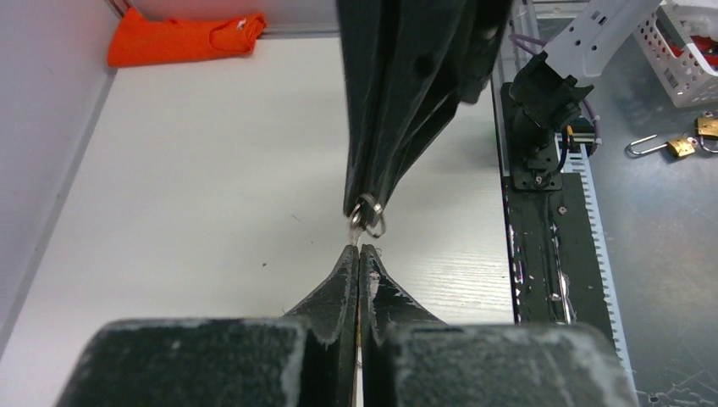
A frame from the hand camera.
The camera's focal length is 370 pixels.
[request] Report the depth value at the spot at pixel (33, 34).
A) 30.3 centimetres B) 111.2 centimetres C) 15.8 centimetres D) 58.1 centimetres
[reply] D) 58.1 centimetres
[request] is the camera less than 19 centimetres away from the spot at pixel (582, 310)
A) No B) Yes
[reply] A) No
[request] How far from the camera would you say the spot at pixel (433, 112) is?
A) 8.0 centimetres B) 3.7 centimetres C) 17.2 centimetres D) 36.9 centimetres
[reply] C) 17.2 centimetres
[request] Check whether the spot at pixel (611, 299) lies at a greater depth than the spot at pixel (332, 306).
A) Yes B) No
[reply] A) Yes
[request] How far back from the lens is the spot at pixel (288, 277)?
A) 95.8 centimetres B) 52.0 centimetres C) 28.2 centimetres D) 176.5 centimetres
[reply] B) 52.0 centimetres
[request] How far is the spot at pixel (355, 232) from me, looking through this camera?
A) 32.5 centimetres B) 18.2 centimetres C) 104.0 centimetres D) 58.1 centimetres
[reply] B) 18.2 centimetres
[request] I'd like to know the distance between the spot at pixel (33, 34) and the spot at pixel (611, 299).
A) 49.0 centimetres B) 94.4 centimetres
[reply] B) 94.4 centimetres
